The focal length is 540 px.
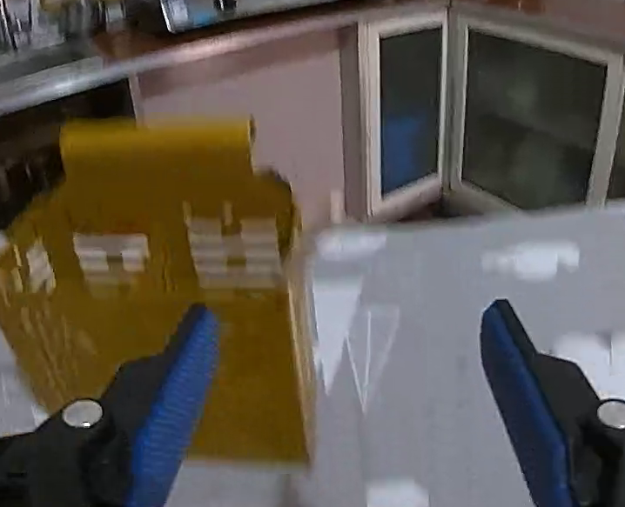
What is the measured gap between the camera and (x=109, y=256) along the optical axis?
299 millimetres

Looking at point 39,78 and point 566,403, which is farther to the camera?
point 39,78

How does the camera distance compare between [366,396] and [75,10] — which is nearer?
[366,396]

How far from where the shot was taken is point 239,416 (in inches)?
10.19

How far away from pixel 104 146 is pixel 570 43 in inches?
46.68

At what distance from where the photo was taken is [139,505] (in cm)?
7.0

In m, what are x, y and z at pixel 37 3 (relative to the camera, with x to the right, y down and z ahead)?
(-0.777, -0.654, 1.227)

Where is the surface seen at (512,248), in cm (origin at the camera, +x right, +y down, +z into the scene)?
(16.0, -0.1, 41.2)

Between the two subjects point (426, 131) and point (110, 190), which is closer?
point (110, 190)

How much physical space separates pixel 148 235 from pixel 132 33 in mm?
1099

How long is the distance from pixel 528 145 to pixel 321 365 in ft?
4.17

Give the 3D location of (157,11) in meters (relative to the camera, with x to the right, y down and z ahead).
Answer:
(-0.346, -0.515, 1.052)

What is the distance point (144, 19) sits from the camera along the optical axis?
117.1 cm

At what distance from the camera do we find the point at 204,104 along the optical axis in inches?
45.52

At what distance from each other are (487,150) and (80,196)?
1.45 metres

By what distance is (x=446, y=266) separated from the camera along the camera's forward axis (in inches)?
15.82

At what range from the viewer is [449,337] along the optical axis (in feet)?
1.14

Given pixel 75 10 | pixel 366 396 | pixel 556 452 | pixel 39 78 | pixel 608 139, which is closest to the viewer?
pixel 556 452

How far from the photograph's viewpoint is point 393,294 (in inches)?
15.15

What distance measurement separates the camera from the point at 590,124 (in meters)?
1.17

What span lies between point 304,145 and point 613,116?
2.595ft

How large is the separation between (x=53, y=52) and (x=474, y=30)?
44.09 inches

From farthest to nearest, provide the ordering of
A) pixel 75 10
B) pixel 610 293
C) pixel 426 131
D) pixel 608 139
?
1. pixel 426 131
2. pixel 75 10
3. pixel 608 139
4. pixel 610 293
